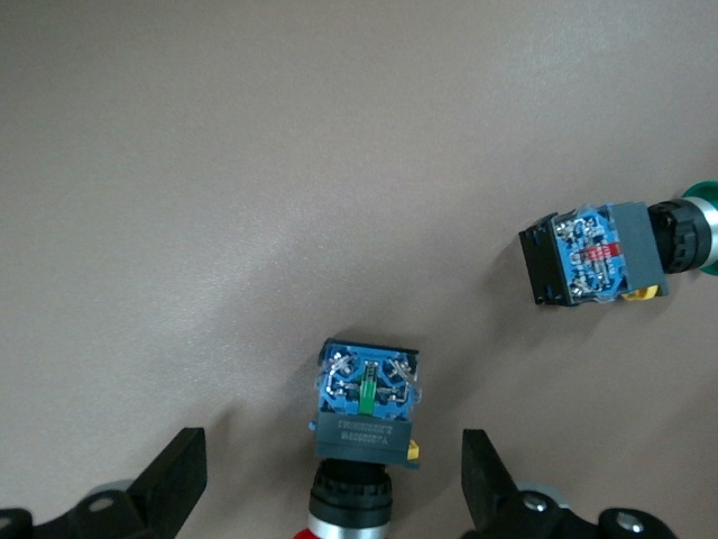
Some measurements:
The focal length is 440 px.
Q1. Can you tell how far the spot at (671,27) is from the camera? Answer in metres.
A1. roughly 0.211 metres

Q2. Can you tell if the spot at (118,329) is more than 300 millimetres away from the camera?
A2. no

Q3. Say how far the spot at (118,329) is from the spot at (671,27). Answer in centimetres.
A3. roughly 28.9 centimetres

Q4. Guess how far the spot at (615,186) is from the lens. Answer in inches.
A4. roughly 7.9 inches

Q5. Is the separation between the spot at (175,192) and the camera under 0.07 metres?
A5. no

